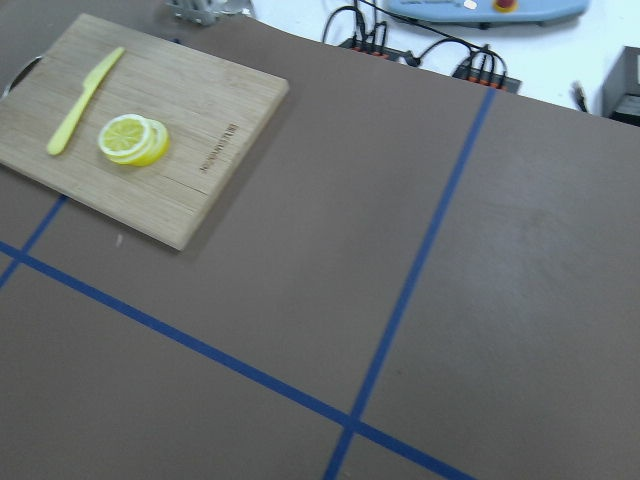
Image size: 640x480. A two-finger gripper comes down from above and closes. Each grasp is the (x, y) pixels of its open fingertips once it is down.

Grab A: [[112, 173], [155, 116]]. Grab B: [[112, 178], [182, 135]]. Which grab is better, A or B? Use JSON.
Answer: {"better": "A", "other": "slips"}

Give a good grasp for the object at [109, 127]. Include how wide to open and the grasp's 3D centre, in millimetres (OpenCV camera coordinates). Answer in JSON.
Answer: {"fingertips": [[103, 166], [171, 122]], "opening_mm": 90, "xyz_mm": [-208, -107, 525]}

